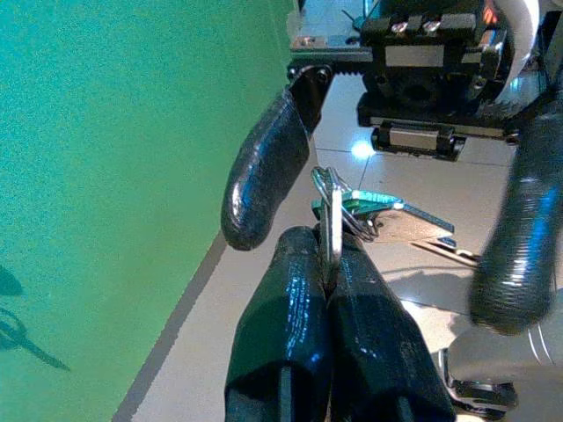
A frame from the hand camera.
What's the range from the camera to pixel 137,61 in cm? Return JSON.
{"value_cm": 27.6}
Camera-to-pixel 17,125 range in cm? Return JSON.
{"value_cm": 20.6}
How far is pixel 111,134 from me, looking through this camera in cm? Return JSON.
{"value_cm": 26.3}
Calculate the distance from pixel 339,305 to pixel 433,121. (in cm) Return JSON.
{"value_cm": 10.0}
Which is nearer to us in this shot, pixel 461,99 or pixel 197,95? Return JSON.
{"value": "pixel 461,99"}
